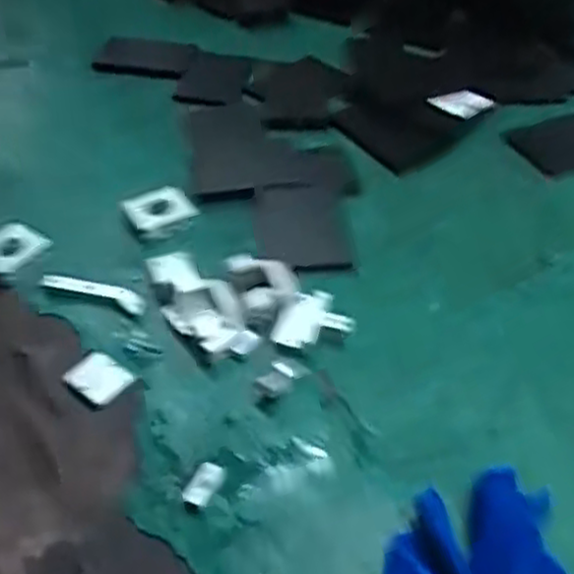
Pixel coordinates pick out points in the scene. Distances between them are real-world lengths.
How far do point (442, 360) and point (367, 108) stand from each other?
15.29 inches

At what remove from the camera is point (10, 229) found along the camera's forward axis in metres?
0.767

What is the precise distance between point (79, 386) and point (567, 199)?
52.3cm

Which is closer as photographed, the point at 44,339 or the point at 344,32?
the point at 44,339

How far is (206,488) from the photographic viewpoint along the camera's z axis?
0.588 meters

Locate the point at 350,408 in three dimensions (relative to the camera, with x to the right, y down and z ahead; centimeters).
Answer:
(5.2, 10.0, 64.4)

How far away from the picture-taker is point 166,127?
0.966 m

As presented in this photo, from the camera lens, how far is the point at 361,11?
3.387 ft

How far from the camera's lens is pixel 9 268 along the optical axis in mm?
746

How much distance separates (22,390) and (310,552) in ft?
0.932

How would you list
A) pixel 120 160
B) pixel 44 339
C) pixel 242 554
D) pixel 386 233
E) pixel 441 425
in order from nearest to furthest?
pixel 242 554 < pixel 441 425 < pixel 44 339 < pixel 386 233 < pixel 120 160

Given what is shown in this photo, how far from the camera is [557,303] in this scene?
0.731 m

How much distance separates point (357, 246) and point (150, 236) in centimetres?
20.7

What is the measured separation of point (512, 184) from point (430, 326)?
0.218 m

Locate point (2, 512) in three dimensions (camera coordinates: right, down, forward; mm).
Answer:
(-216, 171, 572)

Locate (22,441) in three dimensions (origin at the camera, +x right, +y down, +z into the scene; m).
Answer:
(-0.218, 0.128, 0.622)

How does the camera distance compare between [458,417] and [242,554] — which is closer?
[242,554]

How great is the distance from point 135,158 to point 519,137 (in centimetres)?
45.6

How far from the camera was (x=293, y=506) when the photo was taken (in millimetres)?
588

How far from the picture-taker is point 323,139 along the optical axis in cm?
90.3

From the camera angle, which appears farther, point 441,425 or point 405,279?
point 405,279

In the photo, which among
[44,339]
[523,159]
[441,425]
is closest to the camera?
[441,425]

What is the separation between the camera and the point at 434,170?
858 mm
